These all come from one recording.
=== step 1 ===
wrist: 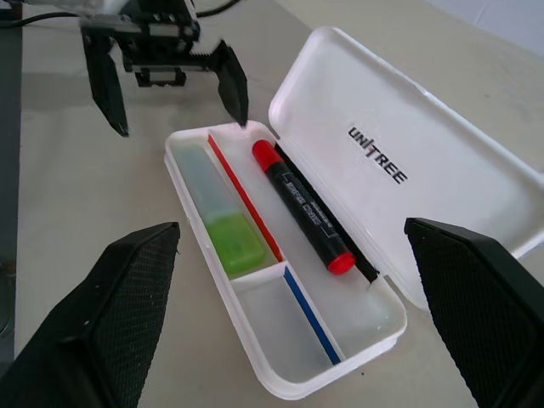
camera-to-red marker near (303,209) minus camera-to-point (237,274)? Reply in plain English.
3.4 cm more distance.
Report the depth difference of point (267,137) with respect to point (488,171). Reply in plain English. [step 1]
by 11.6 cm
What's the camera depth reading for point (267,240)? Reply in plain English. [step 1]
Approximately 21.5 cm.
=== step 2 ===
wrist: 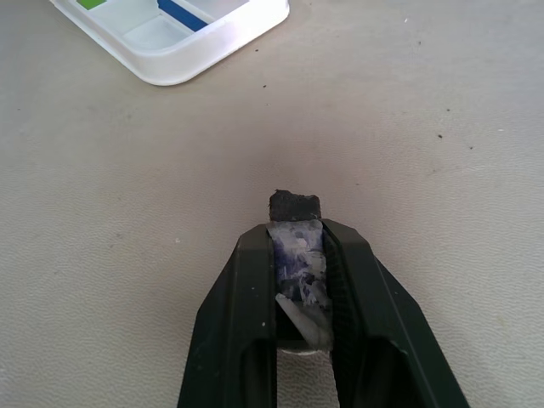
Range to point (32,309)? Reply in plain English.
It's 10.2 cm away.
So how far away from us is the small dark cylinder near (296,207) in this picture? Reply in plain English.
Depth: 9.4 cm.
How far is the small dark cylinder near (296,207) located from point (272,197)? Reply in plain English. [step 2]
Estimated: 0.8 cm.
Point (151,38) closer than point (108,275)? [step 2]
No.
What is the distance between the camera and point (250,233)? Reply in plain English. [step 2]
Maybe 8.7 cm.
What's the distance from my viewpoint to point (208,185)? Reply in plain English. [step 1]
Depth: 24.2 cm.
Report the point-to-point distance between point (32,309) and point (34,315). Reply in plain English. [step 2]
About 0.2 cm.
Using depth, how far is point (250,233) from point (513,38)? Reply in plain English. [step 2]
The distance is about 16.0 cm.
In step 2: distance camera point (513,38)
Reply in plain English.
15.4 cm, roughly.
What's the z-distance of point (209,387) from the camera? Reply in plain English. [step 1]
Around 15.7 cm.
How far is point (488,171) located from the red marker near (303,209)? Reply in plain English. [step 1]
Somewhere around 10.8 cm.
